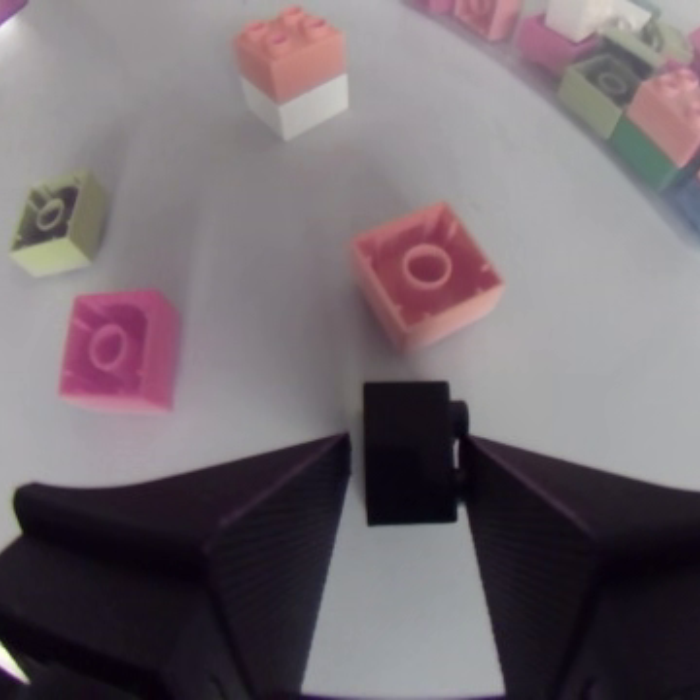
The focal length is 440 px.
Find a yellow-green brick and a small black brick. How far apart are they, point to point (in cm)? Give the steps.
Yellow-green brick: pixel (61, 220), depth ≈ 11.6 cm
Small black brick: pixel (411, 452), depth ≈ 9.7 cm
Difference across the image ≈ 13.9 cm
Depth difference = 11.6 - 9.7 = 1.9 cm
Total distance = sqrt(difference across the image^2 + depth difference^2) = sqrt(13.9^2 + 1.9^2) = 14.0 cm
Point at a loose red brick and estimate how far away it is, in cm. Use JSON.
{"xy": [428, 277], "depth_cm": 12.2}
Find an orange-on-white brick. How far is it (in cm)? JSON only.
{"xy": [292, 70], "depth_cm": 13.2}
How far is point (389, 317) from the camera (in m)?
0.115
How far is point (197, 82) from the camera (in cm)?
17.2
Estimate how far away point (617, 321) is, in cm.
14.1
